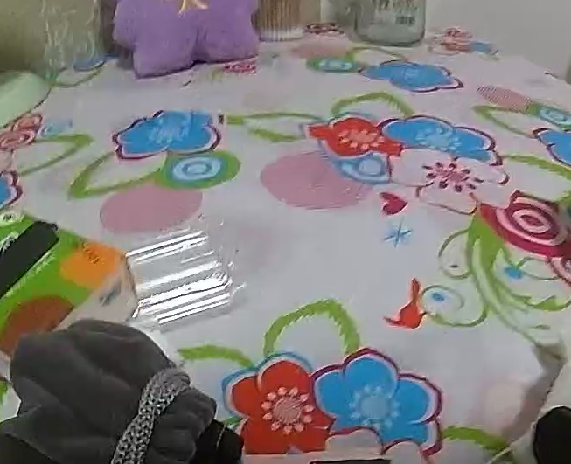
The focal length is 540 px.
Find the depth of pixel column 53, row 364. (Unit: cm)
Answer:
12.1 centimetres
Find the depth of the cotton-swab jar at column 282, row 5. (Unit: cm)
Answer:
53.5 centimetres
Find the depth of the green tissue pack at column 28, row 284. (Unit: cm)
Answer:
16.4 centimetres
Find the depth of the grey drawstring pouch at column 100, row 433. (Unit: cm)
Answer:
11.4 centimetres
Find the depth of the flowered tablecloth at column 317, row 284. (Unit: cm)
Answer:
21.2 centimetres
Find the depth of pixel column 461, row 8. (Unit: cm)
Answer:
68.4 centimetres
